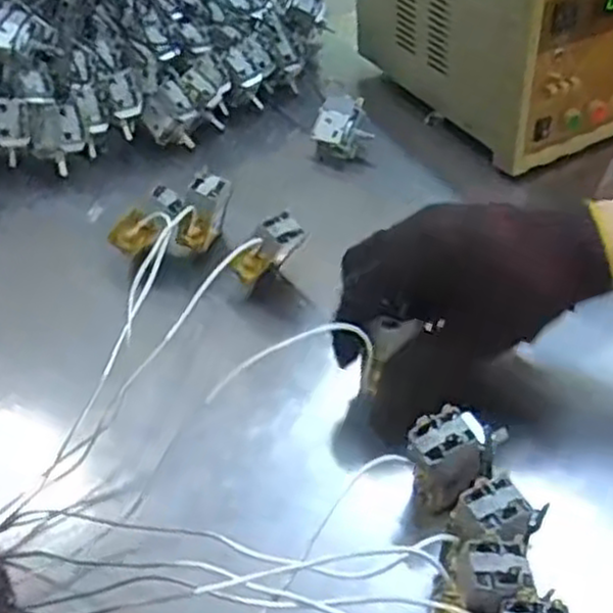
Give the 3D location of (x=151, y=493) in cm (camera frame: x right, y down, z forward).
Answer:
(-8.3, 10.1, 44.5)

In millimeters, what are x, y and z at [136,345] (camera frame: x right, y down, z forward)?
(-113, 25, 540)

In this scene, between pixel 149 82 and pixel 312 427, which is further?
pixel 149 82

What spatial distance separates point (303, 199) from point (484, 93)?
18.3 cm

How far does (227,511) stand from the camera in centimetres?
45.3

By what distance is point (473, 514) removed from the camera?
0.353m

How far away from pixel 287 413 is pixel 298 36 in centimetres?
41.7

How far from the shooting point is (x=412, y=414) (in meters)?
0.516

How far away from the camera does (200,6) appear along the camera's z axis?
2.496ft

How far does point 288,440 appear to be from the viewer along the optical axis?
0.469m

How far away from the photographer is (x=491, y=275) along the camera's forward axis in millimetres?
451

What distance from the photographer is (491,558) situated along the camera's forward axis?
1.099 feet

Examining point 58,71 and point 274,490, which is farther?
point 58,71

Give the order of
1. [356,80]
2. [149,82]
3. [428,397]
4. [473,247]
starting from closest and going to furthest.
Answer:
[473,247] → [428,397] → [149,82] → [356,80]

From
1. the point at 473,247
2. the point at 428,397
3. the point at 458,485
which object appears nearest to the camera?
the point at 458,485

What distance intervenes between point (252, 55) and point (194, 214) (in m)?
0.228

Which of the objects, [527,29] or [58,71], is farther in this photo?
[58,71]

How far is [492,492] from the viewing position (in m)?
0.359

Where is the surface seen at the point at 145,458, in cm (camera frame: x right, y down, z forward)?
(-9.8, 9.2, 50.1)

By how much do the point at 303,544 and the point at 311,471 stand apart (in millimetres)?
40

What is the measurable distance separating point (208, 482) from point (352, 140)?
1.065ft

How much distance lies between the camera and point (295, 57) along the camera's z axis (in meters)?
0.725

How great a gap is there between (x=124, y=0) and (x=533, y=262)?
527 mm
